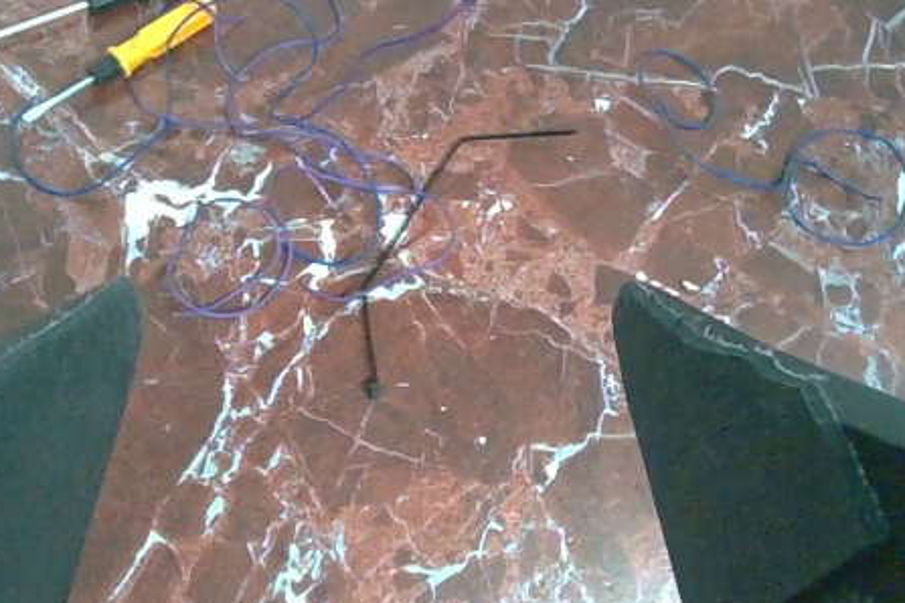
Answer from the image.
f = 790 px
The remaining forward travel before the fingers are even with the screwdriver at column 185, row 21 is 29 cm.
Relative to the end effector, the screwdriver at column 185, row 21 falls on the left.
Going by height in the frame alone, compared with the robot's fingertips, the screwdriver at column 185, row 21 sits higher.
